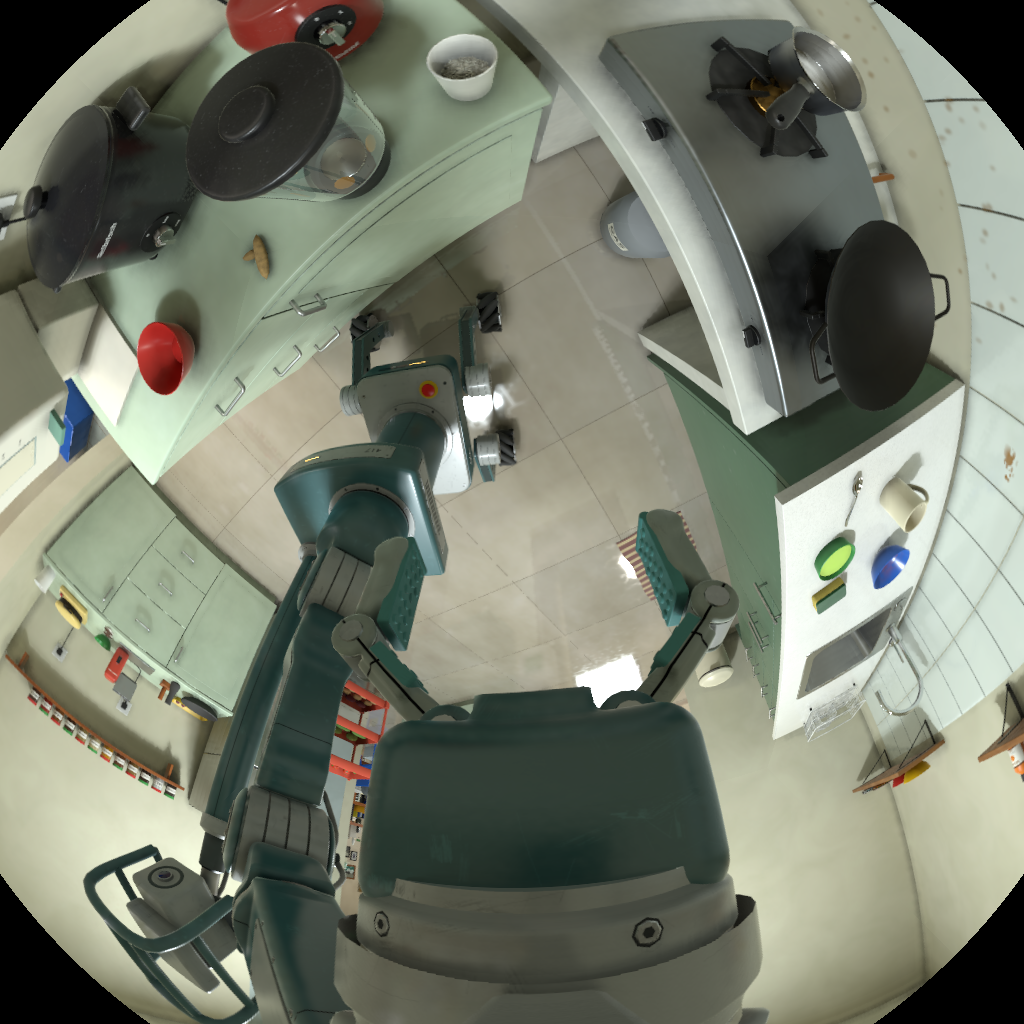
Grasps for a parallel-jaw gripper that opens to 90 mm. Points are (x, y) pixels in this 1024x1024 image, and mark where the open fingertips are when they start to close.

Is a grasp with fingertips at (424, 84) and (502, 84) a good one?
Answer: Yes

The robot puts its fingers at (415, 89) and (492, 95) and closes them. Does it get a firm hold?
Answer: No

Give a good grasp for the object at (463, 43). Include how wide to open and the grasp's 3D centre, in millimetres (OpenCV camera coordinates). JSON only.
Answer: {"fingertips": [[429, 89], [506, 75]], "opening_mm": 90, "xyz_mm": [-50, -494, 226]}

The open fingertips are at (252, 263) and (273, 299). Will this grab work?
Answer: No

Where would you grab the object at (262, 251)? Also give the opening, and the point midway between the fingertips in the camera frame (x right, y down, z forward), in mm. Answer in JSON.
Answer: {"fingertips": [[253, 273], [272, 234]], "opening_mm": 60, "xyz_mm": [-332, -343, 342]}

